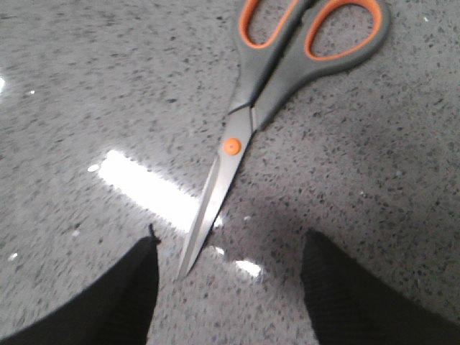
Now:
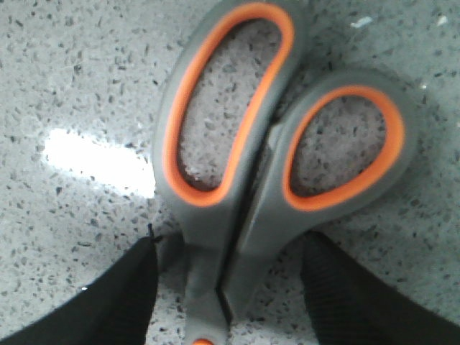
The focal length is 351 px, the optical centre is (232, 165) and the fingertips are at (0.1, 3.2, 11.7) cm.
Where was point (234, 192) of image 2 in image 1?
[275, 46]
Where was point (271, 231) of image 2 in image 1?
[293, 70]
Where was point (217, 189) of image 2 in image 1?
[264, 43]
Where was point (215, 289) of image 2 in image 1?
[249, 103]
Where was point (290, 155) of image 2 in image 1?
[312, 27]
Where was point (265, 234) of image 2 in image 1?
[288, 71]
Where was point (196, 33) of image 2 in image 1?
out of view
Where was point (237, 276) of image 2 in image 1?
[264, 97]
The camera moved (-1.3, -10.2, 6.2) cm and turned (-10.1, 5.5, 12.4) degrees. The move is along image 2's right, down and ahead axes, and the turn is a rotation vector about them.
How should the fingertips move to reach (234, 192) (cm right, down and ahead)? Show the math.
Match in image 1: (275, 46)
Lens distortion: small
Corrected for the turn = (275, 46) rotated by (10.1, -5.5, -12.4) degrees = (208, -31)
Shift in y = -31 - 192 = -223 px
Pixels from centre = -31 - 165 = -196 px
Depth = (focal length * move down - pixels from centre * move ahead) / shift = (351 * (-10.2) - (-196) * 6.2) / (-223) = (-3580.2 - (-1215.2)) / (-223) = -2365 / (-223) = 10.6 cm
Right of the camera = (x - centre x) * depth / focal length = (234 - 232) * 10.6 / 351 = 0.1 cm
Down from the camera = (y - centre y) * depth / focal length = (192 - 165) * 10.6 / 351 = 0.8 cm
From the fingertips = (right, down, depth) - fingertips = (0.1, 0.8, 10.6) - (0.1, 3.2, 11.7) = (0.0, -2.4, -1.1) cm
Between the fingers? no
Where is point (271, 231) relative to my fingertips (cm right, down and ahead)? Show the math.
Match in image 1: (293, 70)
Lens distortion: small
Corrected for the turn = (293, 70) rotated by (10.1, -5.5, -12.4) degrees = (232, -7)
Shift in y = -7 - 231 = -238 px
Pixels from centre = -7 - 165 = -172 px
Depth = (focal length * move down - pixels from centre * move ahead) / shift = (351 * (-10.2) - (-172) * 6.2) / (-238) = (-3580.2 - (-1066.4)) / (-238) = -2513.8 / (-238) = 10.6 cm
Right of the camera = (x - centre x) * depth / focal length = (271 - 232) * 10.6 / 351 = 1.2 cm
Down from the camera = (y - centre y) * depth / focal length = (231 - 165) * 10.6 / 351 = 2.0 cm
From the fingertips = (right, down, depth) - fingertips = (1.2, 2.0, 10.6) - (0.1, 3.2, 11.7) = (1.1, -1.2, -1.1) cm
Between the fingers? maybe
